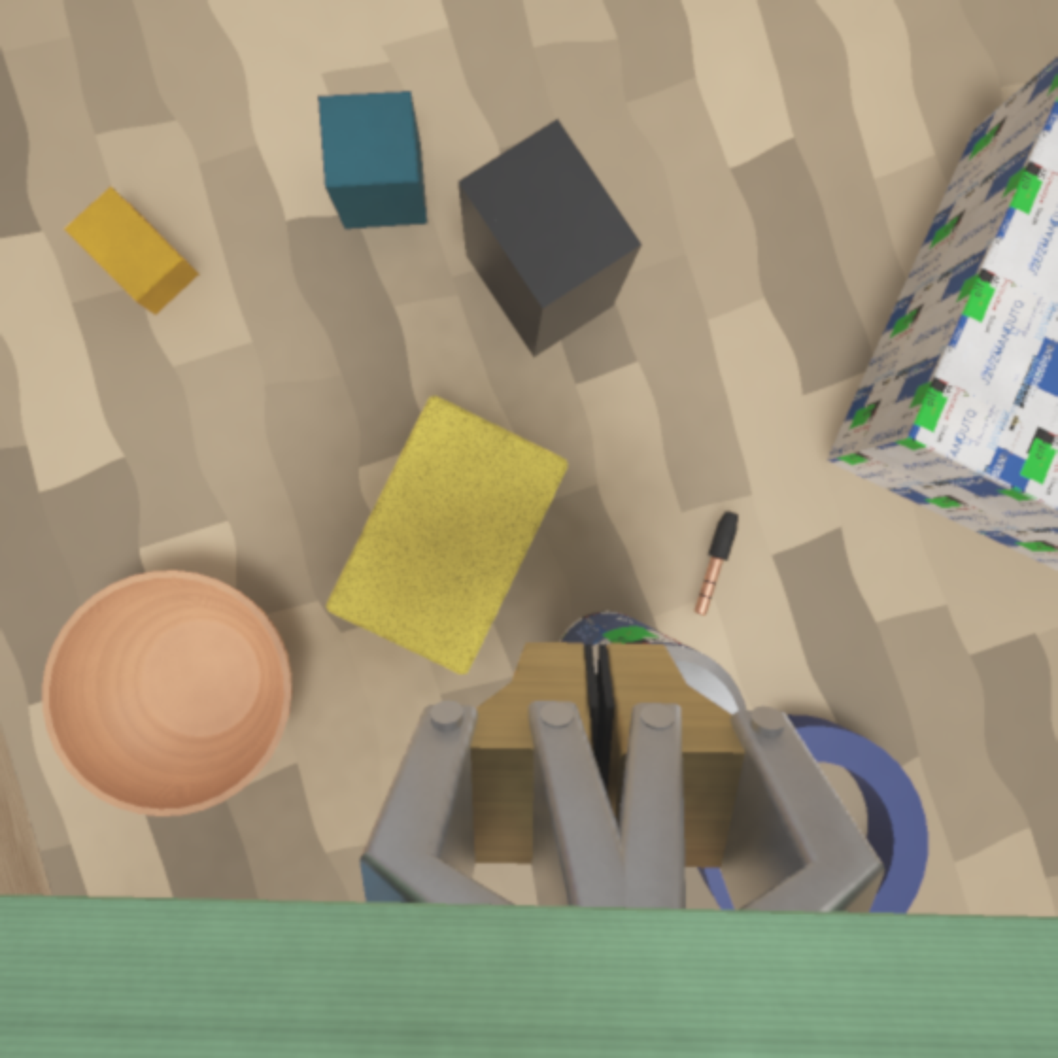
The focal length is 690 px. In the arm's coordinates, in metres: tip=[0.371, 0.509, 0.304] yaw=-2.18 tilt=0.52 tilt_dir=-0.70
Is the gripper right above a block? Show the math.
Block: pixel (545, 237)
Going straight down, the gripper lands at: (530, 601)
Gap right in the image ≈ 0.001 m
Gap up in the image ≈ 0.154 m
Image right, in the arm's axes = (cos(yaw), sin(yaw)) = (cos(-2.18), sin(-2.18)) = (-0.572, -0.820)
Image up, in the arm's axes = (-sin(yaw), cos(yaw)) = (0.820, -0.572)
Move = gap right × image right + gap up × image up = 0.001 × (-0.572, -0.820) + 0.154 × (0.820, -0.572) = (0.126, -0.089) m
New position = tip + move = (0.371, 0.509) + (0.126, -0.089) = (0.497, 0.420) m
Length of the move = √(0.126² + (-0.089)²) = 0.154 m
Lined up (within 0.02 m)? 0.154 ≥ 0.02, so no
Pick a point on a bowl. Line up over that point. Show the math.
Bowl: pixel (167, 692)
Going straight down, the gripper lands at: (530, 601)
Gap right in the image ≈ -0.176 m
Gap up in the image ≈ -0.046 m
Image right, in the arm's axes = (cos(yaw), sin(yaw)) = (cos(-2.18), sin(-2.18)) = (-0.572, -0.820)
Image up, in the arm's axes = (-sin(yaw), cos(yaw)) = (0.820, -0.572)
Move = gap right × image right + gap up × image up = -0.176 × (-0.572, -0.820) + (-0.046) × (0.820, -0.572) = (0.063, 0.171) m
New position = tip + move = (0.371, 0.509) + (0.063, 0.171) = (0.434, 0.680) m
Length of the move = √(0.063² + 0.171²) = 0.182 m
Lined up to begin with (within 0.02 m)? 0.182 ≥ 0.02, so no
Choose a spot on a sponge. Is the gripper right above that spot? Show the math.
Sponge: pixel (446, 535)
Going straight down, the gripper lands at: (530, 601)
Gap right in the image ≈ -0.040 m
Gap up in the image ≈ 0.032 m
Image right, in the arm's axes = (cos(yaw), sin(yaw)) = (cos(-2.18), sin(-2.18)) = (-0.572, -0.820)
Image up, in the arm's axes = (-sin(yaw), cos(yaw)) = (0.820, -0.572)
Move = gap right × image right + gap up × image up = -0.040 × (-0.572, -0.820) + 0.032 × (0.820, -0.572) = (0.049, 0.014) m
New position = tip + move = (0.371, 0.509) + (0.049, 0.014) = (0.420, 0.523) m
Length of the move = √(0.049² + 0.014²) = 0.051 m
Lined up (within 0.02 m)? 0.051 ≥ 0.02, so no
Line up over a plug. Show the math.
Plug: pixel (716, 556)
Going straight down, the gripper lands at: (530, 601)
Gap right in the image ≈ 0.093 m
Gap up in the image ≈ 0.024 m
Image right, in the arm's axes = (cos(yaw), sin(yaw)) = (cos(-2.18), sin(-2.18)) = (-0.572, -0.820)
Image up, in the arm's axes = (-sin(yaw), cos(yaw)) = (0.820, -0.572)
Move = gap right × image right + gap up × image up = 0.093 × (-0.572, -0.820) + 0.024 × (0.820, -0.572) = (-0.034, -0.090) m
New position = tip + move = (0.371, 0.509) + (-0.034, -0.090) = (0.337, 0.419) m
Length of the move = √((-0.034)² + (-0.090)²) = 0.096 m
Lined up to begin with (within 0.02 m)? 0.096 ≥ 0.02, so no
